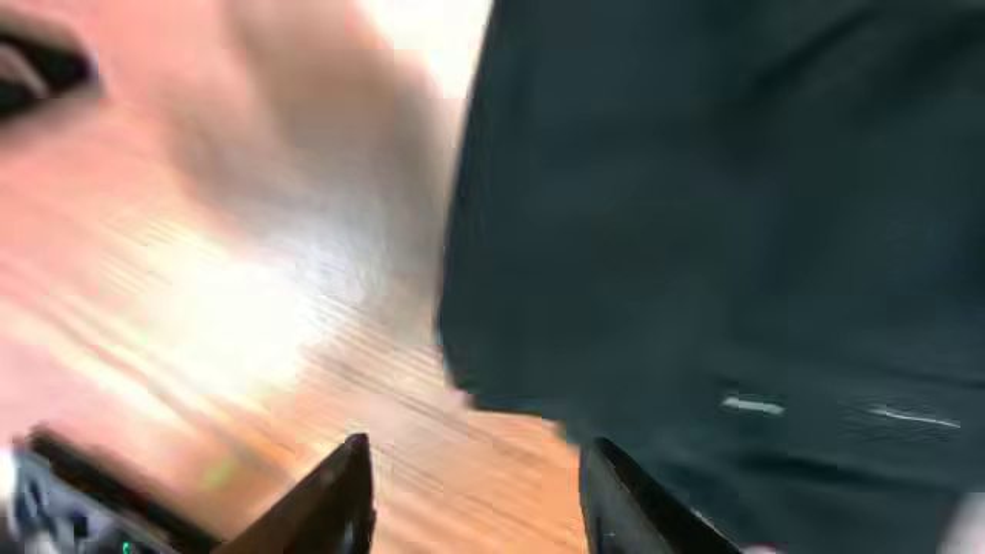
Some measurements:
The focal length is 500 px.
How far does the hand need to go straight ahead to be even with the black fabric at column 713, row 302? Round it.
10 cm
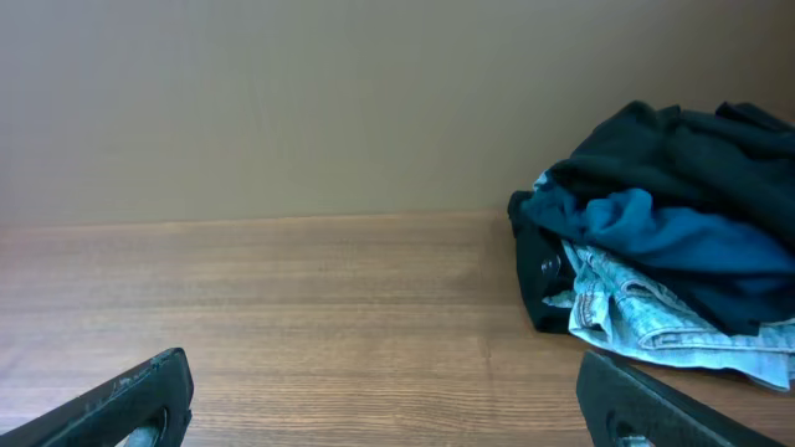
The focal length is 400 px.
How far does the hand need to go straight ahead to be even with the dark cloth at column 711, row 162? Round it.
26 cm
